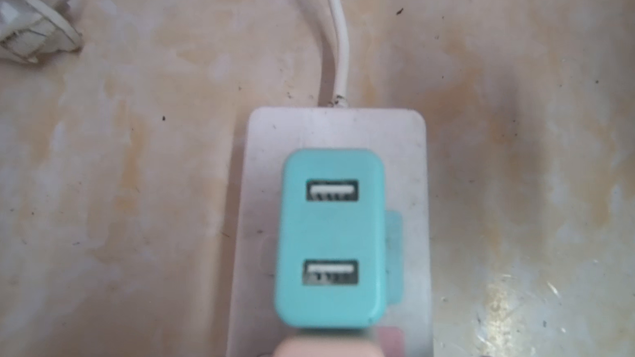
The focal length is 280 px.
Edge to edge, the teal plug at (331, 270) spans twenty-five millimetres.
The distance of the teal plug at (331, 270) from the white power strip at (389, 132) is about seventy-four millimetres.
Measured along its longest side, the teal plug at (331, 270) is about thirty-nine millimetres.
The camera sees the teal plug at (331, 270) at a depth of sixty-four millimetres.
